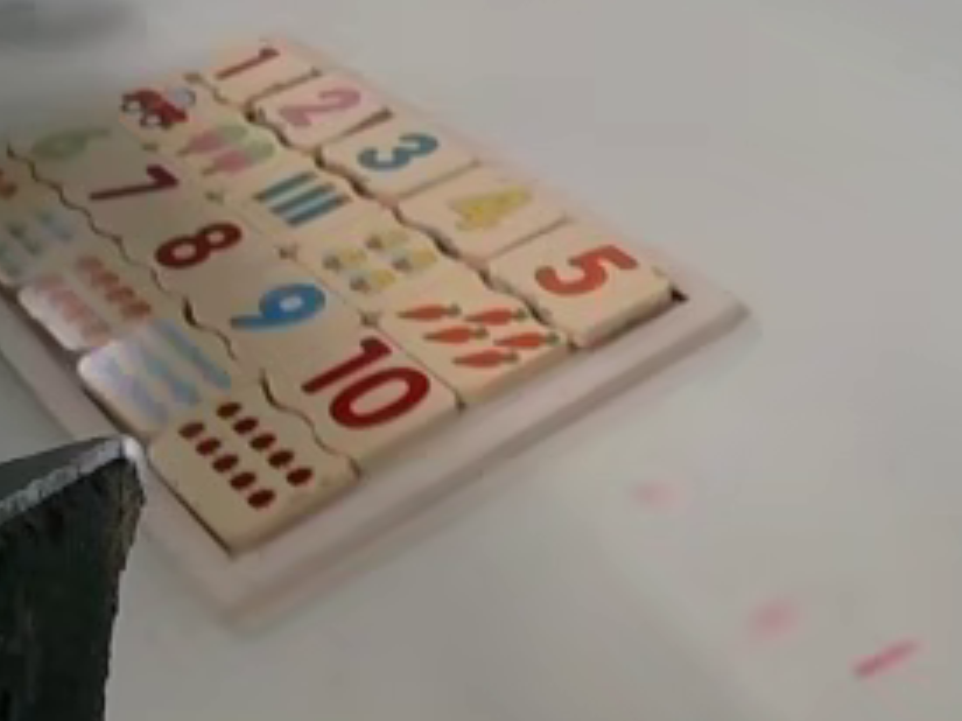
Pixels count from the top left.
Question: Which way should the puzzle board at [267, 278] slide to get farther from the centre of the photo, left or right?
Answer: left

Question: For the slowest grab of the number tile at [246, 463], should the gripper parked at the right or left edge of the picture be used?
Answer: right

